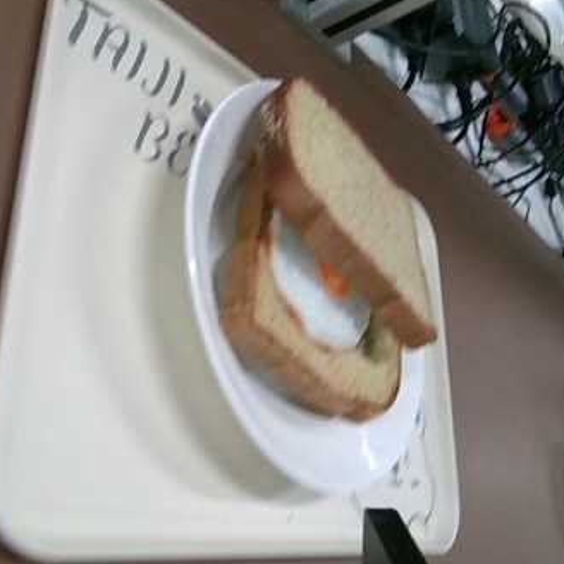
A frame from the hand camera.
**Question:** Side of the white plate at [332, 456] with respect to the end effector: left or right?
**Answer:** Right.

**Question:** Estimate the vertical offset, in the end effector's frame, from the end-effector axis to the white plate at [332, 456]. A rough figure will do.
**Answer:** Down: 5 centimeters.

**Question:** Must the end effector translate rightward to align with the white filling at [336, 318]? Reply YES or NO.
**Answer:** YES.

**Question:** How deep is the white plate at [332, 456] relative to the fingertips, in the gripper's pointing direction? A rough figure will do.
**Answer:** About 19 centimeters.

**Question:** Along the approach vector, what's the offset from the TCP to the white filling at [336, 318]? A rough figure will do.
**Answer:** About 19 centimeters.

